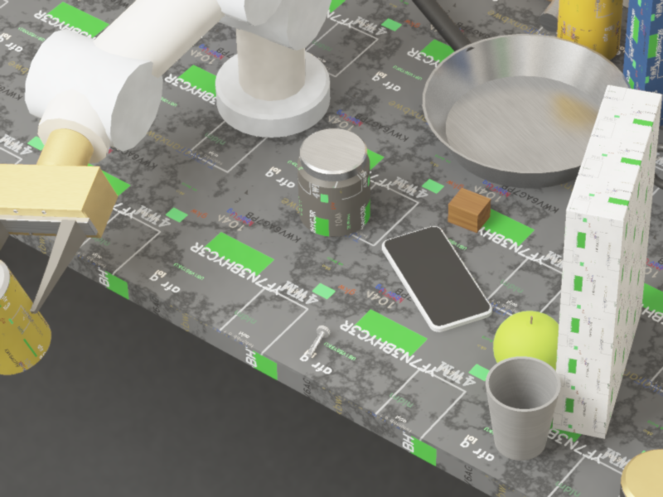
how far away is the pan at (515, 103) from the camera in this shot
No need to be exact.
around 3.0 m
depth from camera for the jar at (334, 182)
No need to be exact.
around 2.8 m
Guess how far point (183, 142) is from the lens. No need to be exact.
around 2.9 m
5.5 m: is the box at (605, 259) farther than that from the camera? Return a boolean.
false
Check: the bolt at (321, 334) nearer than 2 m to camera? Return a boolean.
false
